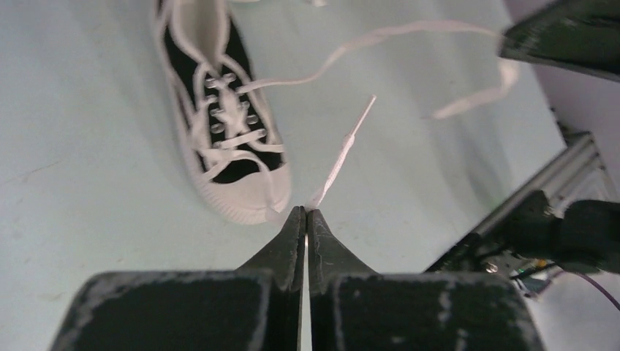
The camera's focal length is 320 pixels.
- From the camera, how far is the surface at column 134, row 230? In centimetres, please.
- 29.6cm
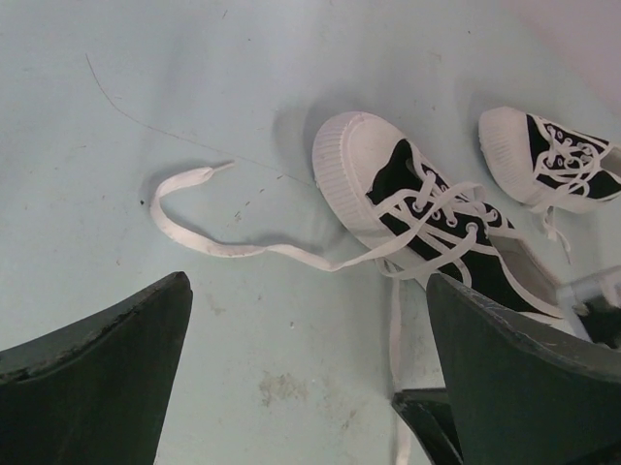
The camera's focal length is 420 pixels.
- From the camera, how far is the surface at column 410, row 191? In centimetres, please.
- 30.2cm
